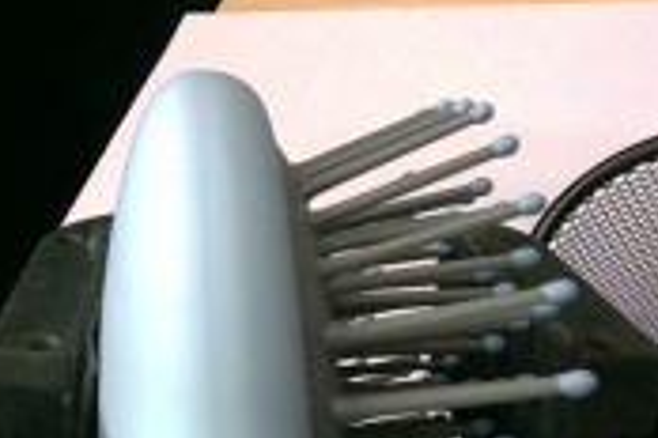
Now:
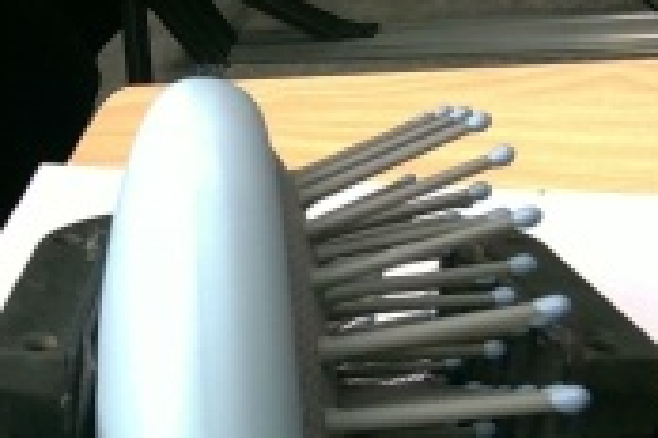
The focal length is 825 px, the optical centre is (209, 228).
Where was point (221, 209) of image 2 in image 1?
moved
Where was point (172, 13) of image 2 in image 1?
out of view
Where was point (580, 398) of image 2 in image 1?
on the gripper
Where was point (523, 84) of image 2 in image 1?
out of view
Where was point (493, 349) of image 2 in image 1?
on the gripper
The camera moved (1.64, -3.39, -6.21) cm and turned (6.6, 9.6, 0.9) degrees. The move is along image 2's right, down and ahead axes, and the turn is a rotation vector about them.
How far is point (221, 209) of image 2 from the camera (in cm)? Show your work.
Same point in image 1: it moved, so can't triangulate
Depth by eye ≈ 7.8 cm
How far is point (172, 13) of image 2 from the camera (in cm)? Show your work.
Same point in image 1: out of view, so can't triangulate
Depth by eye ≈ 165.9 cm
